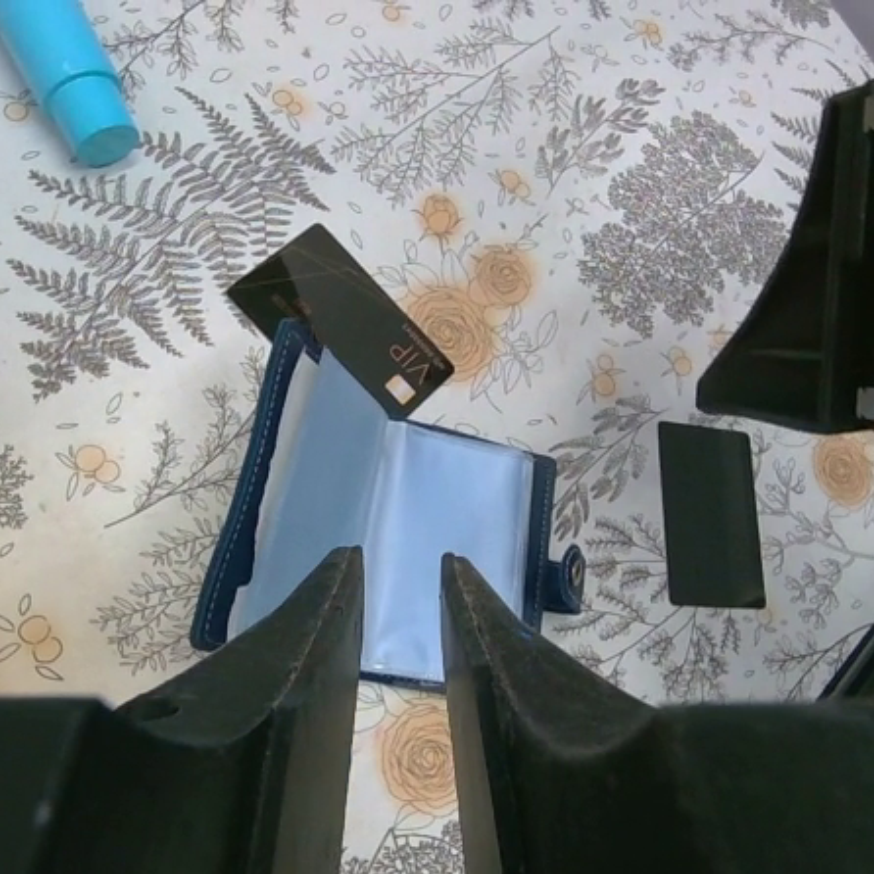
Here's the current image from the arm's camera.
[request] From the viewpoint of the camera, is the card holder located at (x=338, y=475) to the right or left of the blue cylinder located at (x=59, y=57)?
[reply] Right.
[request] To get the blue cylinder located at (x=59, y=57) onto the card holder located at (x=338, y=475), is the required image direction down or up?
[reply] Down.
